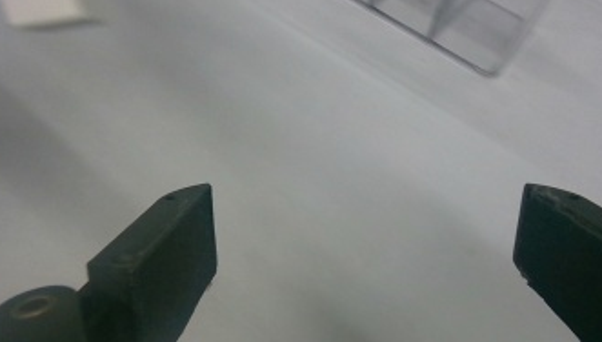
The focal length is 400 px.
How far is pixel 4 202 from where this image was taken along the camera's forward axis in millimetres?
174

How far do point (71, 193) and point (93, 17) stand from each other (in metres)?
0.111

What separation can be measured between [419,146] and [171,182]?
116 millimetres

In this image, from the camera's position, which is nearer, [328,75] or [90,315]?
[90,315]

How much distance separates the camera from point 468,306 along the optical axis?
15.2cm

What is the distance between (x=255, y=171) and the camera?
0.596 ft

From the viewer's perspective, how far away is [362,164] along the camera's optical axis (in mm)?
184

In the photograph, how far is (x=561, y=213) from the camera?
7.6 centimetres

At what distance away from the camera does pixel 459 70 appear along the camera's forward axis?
0.698ft

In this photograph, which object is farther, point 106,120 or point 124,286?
point 106,120

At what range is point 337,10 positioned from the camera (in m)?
0.236

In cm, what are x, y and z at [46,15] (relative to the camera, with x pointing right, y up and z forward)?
(-14.0, 8.6, 23.1)

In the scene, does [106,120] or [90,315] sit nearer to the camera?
[90,315]

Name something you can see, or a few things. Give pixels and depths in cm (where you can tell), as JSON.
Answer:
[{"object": "clear plastic divided box", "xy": [451, 6]}, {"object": "white table sheet", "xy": [335, 155], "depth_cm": 18.6}]

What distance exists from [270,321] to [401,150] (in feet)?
0.320

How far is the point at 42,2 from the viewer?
23.6 centimetres

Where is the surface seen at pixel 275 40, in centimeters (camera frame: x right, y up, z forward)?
(-1.4, 7.2, 22.3)

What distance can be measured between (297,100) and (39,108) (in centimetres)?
12.4
